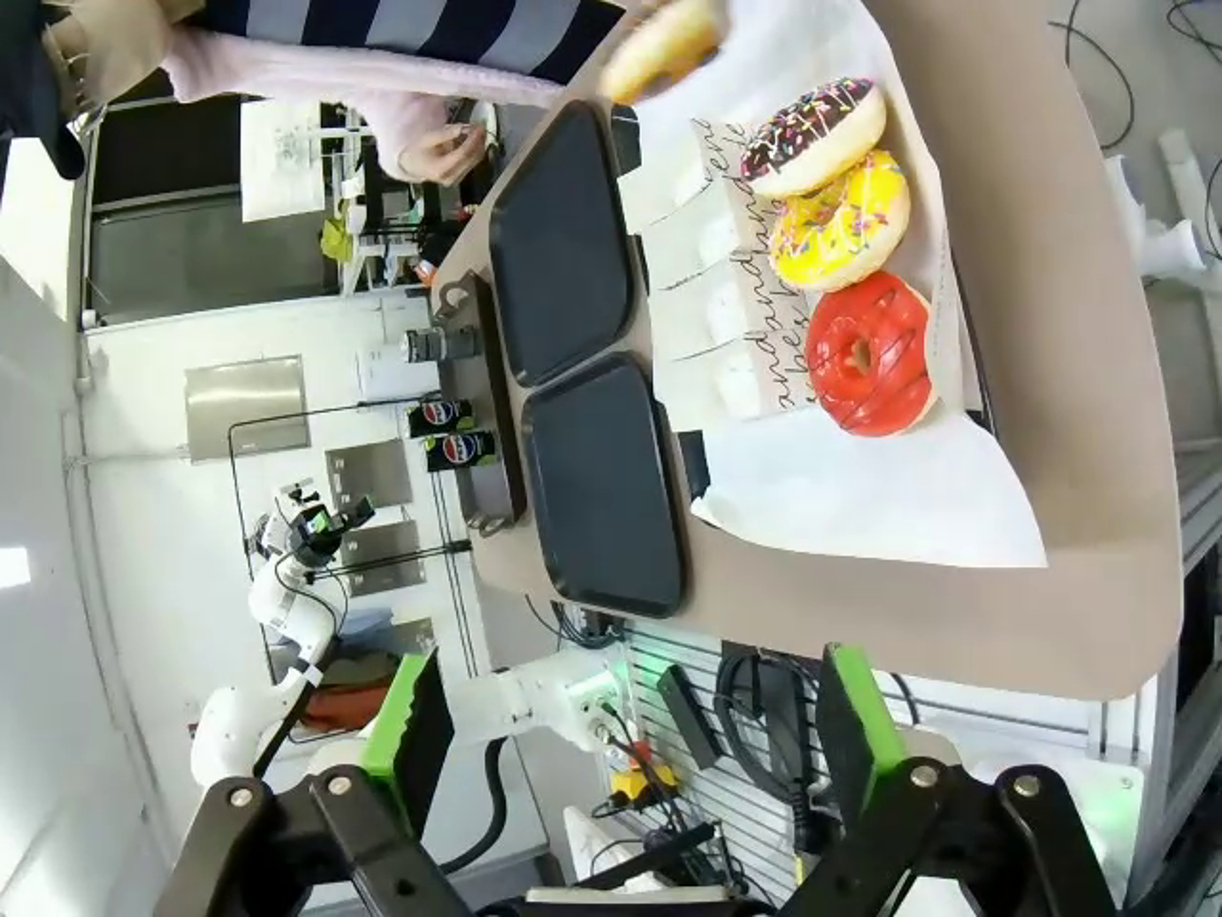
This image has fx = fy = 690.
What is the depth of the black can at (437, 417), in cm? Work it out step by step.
True size ≈ 10.4 cm
Edge pixels: (409, 422), (471, 412)
Size in pixels = sqrt((471 - 409)^2 + (422 - 412)^2) = 63 px
Distance = focal length * true size / size in pixels = 690 * 10.4 / 63 = 113.9 cm
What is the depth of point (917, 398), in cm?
34.3
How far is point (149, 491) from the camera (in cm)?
304.7
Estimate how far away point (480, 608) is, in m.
3.638
